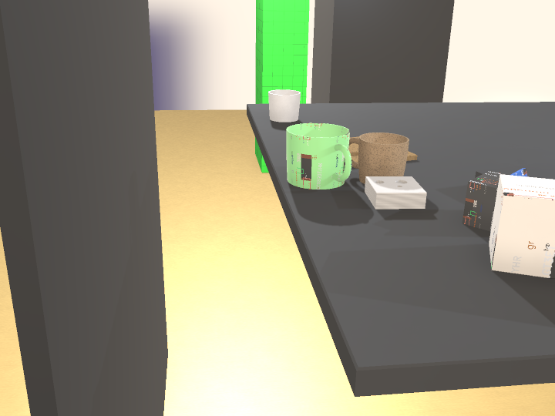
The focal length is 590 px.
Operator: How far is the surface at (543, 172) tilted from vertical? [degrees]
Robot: 90
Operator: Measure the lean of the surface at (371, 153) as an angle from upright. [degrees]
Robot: 2
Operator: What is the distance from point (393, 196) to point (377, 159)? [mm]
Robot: 97
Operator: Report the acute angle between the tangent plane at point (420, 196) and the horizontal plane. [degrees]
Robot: 88
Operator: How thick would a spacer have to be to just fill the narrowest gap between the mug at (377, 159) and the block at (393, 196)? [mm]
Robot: 16
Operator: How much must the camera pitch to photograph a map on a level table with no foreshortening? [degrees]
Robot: 69
